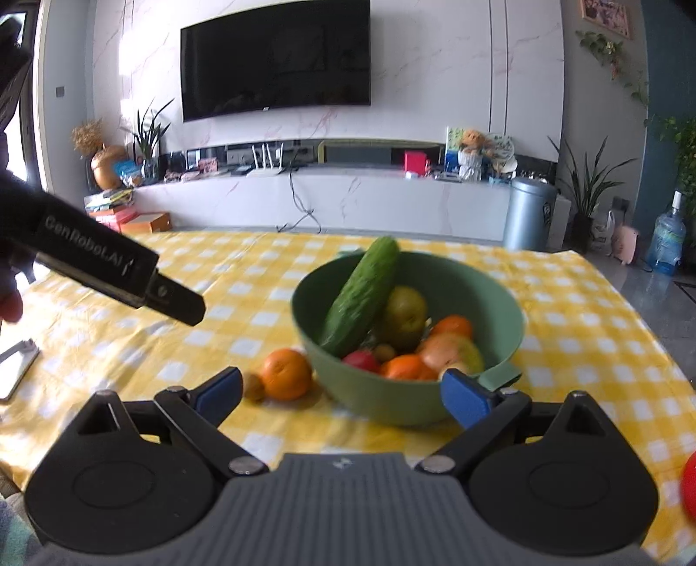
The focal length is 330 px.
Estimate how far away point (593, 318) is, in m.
0.362
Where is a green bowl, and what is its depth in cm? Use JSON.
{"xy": [453, 288], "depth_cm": 33.1}
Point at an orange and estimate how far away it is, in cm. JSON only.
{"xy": [286, 370], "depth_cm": 26.1}
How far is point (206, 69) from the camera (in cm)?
153.0
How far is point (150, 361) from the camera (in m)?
0.308
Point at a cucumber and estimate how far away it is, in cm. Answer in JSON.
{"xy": [353, 311], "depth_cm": 25.8}
